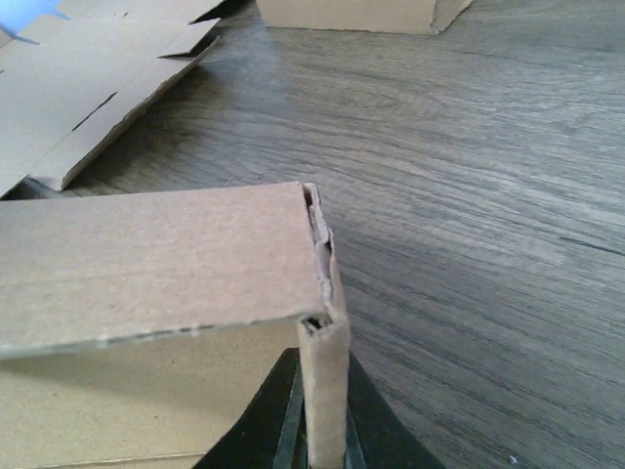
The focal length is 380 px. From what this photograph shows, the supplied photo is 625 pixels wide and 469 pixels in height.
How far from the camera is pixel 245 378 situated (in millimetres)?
111

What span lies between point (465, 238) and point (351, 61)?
195 mm

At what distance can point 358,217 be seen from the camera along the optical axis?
21.7 centimetres

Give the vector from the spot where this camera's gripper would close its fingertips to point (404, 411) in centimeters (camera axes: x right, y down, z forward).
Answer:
(3.7, 3.7, 5.8)

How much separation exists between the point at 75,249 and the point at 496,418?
6.00 inches

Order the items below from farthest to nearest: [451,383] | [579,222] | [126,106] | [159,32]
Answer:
1. [159,32]
2. [126,106]
3. [579,222]
4. [451,383]

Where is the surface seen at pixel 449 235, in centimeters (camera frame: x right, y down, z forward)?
(7.1, 0.1, 19.5)

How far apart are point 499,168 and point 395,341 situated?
0.116m

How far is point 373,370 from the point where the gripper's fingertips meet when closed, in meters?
0.079

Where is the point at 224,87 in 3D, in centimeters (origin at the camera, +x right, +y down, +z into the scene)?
(-7.8, -13.2, 34.1)

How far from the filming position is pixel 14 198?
0.318m

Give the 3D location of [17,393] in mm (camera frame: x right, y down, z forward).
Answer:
(-87, 47, 112)

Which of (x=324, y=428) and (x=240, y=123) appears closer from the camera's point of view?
(x=324, y=428)

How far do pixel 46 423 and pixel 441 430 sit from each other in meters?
0.137

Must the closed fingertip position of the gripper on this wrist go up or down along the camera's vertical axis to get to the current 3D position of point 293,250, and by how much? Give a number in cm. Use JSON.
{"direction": "up", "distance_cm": 3.2}

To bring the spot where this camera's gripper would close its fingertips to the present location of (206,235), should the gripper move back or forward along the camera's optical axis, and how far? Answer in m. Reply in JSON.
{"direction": "back", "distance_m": 0.028}

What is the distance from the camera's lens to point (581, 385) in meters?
0.143

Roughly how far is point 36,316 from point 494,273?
6.97 inches

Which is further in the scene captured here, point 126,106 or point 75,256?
point 126,106

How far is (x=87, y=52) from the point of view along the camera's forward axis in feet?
1.539

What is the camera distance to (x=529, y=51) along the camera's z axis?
10.42 inches

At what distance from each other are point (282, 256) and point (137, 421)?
0.095 metres

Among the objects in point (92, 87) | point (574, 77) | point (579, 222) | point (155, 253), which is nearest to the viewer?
point (155, 253)

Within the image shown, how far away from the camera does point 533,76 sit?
0.249 meters

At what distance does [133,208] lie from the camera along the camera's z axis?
0.253 feet

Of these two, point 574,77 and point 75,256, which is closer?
point 75,256

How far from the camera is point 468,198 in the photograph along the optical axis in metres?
0.206
